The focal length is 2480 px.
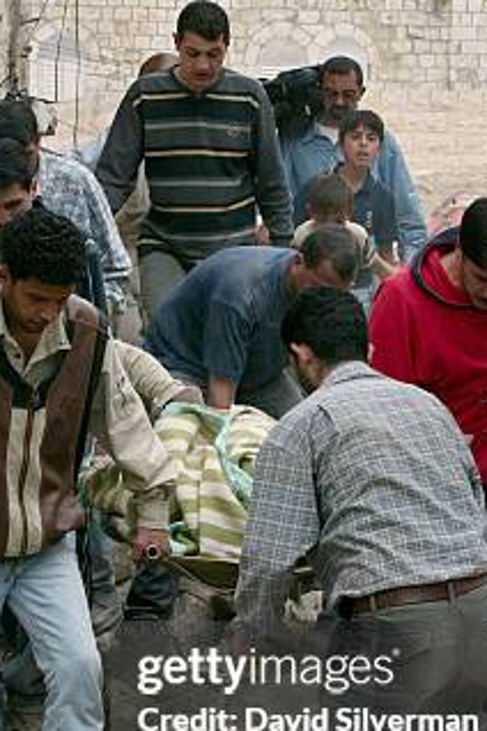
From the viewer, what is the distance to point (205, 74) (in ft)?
29.7

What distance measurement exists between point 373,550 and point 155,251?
3389mm

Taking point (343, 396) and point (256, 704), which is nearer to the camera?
point (343, 396)

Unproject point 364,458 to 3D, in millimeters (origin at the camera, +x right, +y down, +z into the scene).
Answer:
(292, 225, 6003)

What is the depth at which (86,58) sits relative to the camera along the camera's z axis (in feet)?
106

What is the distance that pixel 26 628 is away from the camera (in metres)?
6.59

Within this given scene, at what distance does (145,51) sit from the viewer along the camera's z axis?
3253 cm

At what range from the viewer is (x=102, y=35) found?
32.6m

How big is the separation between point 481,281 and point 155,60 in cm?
308

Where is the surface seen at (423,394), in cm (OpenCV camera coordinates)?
(45, 7, 621)

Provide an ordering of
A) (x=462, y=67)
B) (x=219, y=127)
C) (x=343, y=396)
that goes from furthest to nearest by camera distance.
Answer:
(x=462, y=67) > (x=219, y=127) > (x=343, y=396)

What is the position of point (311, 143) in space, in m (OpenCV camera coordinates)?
(0.29, -0.93, 10.51)

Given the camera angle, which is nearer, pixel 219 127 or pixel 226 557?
pixel 226 557

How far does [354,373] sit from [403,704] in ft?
2.72

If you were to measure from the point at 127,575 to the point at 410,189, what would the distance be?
103 inches

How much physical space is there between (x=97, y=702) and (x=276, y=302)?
1697mm

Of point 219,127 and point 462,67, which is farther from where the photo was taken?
point 462,67

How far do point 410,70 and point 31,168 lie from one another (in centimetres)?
2583

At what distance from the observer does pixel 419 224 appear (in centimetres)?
1041

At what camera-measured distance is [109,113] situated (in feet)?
103

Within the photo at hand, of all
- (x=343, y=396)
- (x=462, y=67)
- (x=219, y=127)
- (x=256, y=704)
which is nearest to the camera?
(x=343, y=396)

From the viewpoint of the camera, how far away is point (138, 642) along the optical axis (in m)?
8.00

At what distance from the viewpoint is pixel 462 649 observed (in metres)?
6.13
